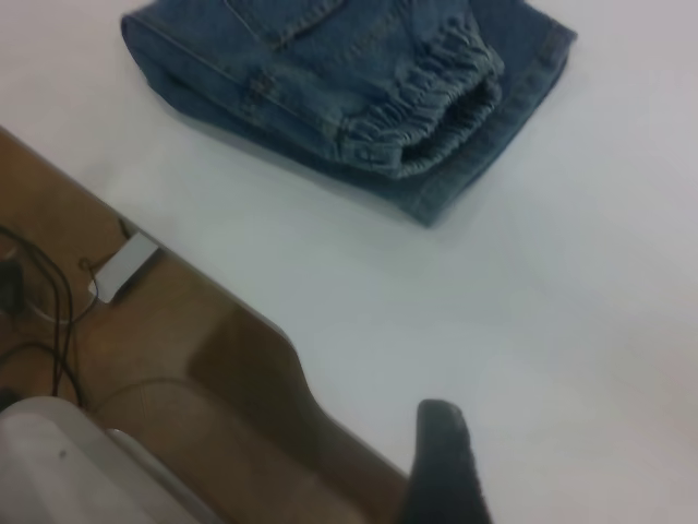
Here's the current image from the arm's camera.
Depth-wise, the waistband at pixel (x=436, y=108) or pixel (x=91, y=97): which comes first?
waistband at pixel (x=436, y=108)
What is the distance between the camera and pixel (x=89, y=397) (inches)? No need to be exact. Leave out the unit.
49
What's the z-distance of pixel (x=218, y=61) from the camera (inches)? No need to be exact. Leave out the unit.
18
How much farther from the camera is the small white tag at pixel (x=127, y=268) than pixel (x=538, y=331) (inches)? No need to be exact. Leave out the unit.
36
